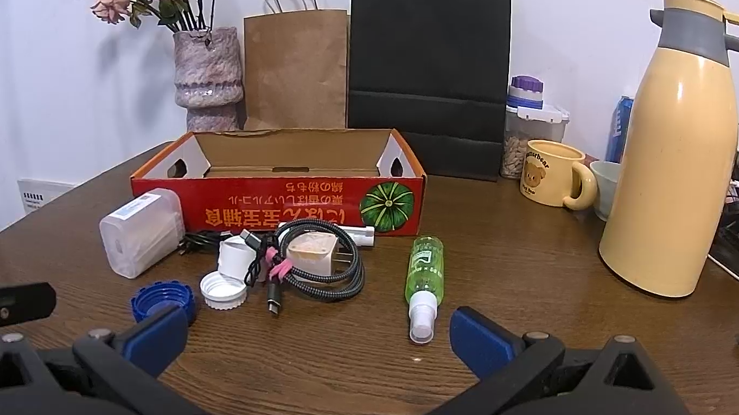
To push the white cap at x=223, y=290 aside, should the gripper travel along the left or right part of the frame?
left
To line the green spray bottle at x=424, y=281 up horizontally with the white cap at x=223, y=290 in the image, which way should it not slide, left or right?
right
